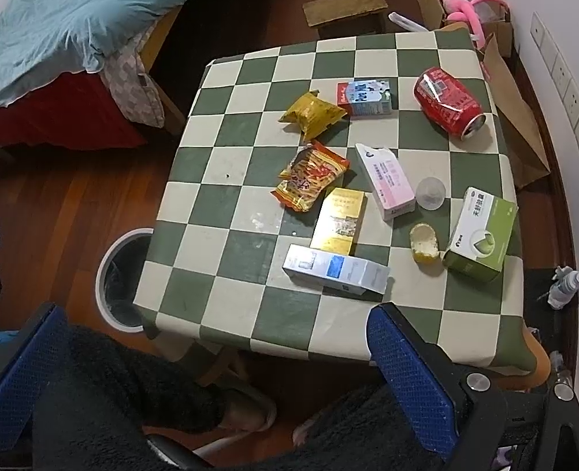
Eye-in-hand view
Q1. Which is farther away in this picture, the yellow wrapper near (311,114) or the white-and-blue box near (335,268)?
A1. yellow wrapper

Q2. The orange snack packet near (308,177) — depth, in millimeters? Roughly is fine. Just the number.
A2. 502

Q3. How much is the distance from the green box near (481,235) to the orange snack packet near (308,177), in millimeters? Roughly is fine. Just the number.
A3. 252

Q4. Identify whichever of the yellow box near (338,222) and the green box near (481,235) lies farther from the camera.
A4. yellow box

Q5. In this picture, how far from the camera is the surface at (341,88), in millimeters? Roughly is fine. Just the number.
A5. 529

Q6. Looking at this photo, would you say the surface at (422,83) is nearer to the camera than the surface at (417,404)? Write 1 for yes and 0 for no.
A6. 0

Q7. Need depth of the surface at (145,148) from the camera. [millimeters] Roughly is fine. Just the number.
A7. 1278

